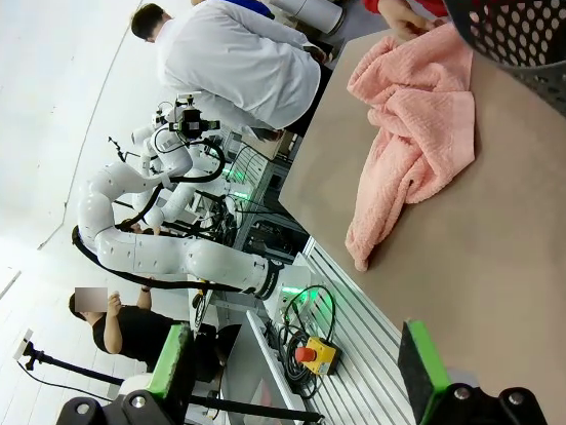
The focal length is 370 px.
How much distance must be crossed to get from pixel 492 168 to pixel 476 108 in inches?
5.05

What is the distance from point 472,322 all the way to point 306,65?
128.2cm

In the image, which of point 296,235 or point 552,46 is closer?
point 552,46

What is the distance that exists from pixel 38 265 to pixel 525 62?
4.297 metres

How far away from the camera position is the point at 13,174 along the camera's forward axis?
3250mm

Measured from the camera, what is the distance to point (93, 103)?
327.7cm

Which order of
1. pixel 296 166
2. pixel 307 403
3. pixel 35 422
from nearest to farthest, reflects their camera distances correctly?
pixel 307 403 → pixel 296 166 → pixel 35 422

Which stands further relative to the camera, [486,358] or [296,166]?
[296,166]

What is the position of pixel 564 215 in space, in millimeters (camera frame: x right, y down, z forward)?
(326, -2, 342)

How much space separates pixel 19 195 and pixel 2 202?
10.11 inches

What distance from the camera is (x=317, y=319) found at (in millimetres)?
1039

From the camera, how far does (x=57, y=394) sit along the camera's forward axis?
1893mm

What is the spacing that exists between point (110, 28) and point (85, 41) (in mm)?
278

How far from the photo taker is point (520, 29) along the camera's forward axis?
13.33 inches

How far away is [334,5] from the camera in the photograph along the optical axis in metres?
3.513

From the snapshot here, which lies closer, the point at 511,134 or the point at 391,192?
the point at 511,134

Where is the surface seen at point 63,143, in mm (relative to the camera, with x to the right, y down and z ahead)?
(-2269, -742, 3325)

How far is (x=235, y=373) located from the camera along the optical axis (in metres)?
1.345

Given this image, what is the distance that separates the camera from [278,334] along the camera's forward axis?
1.189m

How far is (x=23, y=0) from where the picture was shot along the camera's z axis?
8.619 feet

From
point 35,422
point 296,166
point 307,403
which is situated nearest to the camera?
point 307,403

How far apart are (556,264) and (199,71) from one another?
4.432ft

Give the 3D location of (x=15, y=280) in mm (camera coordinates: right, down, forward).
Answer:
(-2619, 630, 2918)
